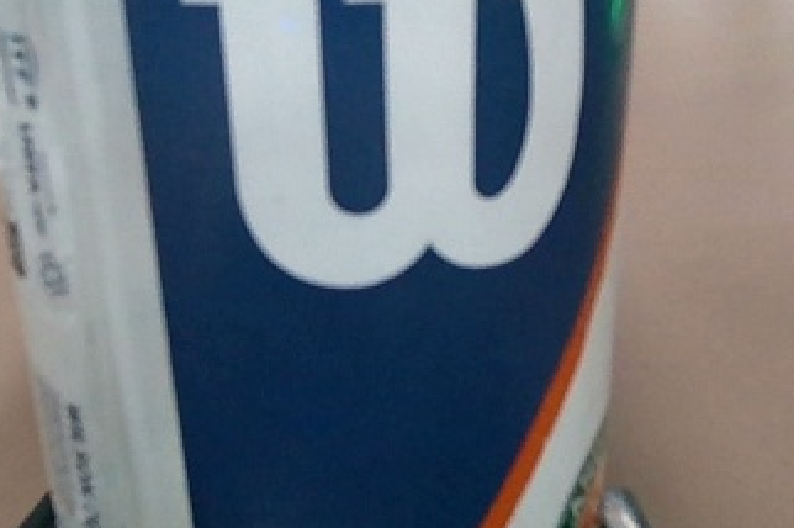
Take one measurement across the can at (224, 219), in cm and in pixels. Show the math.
Real size ~ 6.3 cm
Opposite edges: (13, 219), (612, 219)
Size in pixels = 612 - 13 = 599 px
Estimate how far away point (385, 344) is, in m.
0.10
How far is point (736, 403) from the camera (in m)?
0.33
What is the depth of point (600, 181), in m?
0.10
